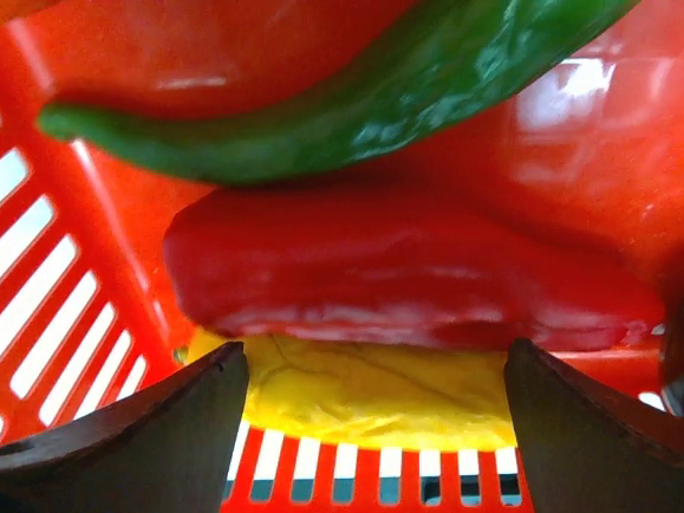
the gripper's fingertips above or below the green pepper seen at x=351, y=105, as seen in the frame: Below.
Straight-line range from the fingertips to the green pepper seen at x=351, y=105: 7cm.
